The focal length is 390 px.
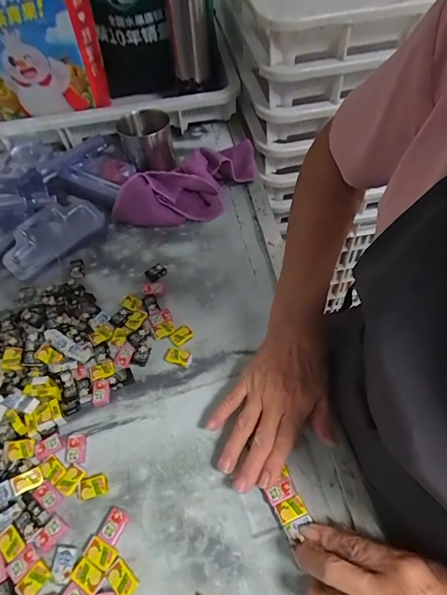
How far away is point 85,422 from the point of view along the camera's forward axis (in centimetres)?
40.6

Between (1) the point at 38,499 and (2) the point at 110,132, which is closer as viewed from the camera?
(1) the point at 38,499

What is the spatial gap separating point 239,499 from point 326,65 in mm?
561

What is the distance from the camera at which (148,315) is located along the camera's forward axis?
0.475 metres

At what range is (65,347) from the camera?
0.443 meters

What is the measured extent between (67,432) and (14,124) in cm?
56.1

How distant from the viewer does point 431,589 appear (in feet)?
0.863

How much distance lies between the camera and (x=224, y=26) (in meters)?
0.688

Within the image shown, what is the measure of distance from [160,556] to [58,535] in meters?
0.094

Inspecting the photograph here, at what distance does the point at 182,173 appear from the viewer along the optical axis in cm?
58.5

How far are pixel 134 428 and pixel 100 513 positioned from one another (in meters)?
0.080

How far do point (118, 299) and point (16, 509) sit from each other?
0.250 metres

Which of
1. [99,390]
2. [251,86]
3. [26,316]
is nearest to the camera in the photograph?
[99,390]

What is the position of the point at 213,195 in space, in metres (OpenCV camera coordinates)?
(-0.015, -0.158, 0.601)

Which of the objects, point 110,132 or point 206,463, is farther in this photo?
point 110,132

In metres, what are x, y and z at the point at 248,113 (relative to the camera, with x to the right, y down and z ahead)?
(0.045, -0.326, 0.684)

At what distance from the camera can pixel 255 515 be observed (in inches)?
13.83

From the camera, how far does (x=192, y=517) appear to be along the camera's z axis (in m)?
0.351

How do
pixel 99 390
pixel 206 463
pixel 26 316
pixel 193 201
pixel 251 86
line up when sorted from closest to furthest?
pixel 206 463, pixel 99 390, pixel 26 316, pixel 193 201, pixel 251 86

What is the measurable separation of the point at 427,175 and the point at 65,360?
397mm

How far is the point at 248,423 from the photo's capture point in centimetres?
37.2

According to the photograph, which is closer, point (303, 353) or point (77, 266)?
point (303, 353)

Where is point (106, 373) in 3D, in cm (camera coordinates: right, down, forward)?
(-13.0, 8.5, 43.2)
